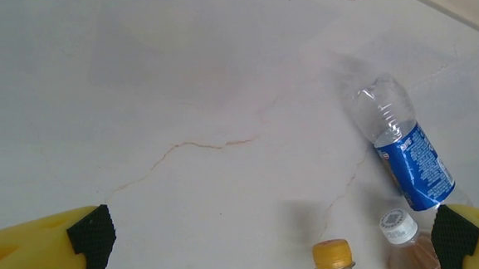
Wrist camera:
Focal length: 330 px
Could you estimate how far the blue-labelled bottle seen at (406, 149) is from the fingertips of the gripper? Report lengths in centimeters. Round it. 27
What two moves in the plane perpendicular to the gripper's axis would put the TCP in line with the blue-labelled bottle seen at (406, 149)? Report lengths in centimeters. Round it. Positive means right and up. [14, -11]
